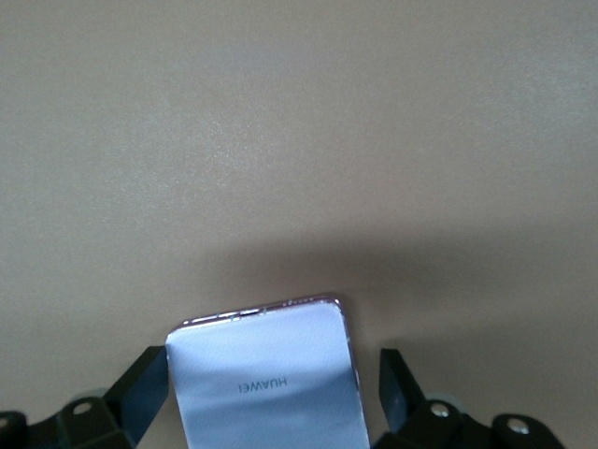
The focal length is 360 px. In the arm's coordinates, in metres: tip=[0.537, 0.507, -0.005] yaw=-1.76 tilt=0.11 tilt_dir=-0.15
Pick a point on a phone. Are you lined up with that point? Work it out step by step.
Phone: pixel (264, 376)
Going straight down, the gripper lands at: (277, 357)
Gap right in the image ~ -0.004 m
Gap up in the image ~ -0.002 m
Image right, in the arm's axes = (cos(yaw), sin(yaw)) = (cos(-1.76), sin(-1.76)) = (-0.188, -0.982)
Image up, in the arm's axes = (-sin(yaw), cos(yaw)) = (0.982, -0.188)
Move = gap right * image right + gap up * image up = -0.004 * (-0.188, -0.982) + (-0.002) * (0.982, -0.188) = (-0.001, 0.004) m
Target = tip + move = (0.537, 0.507) + (-0.001, 0.004) = (0.536, 0.511) m
Length of the move = sqrt((-0.001)**2 + 0.004**2) = 0.004 m
Lined up (within 0.02 m)? 0.004 < 0.02, so yes
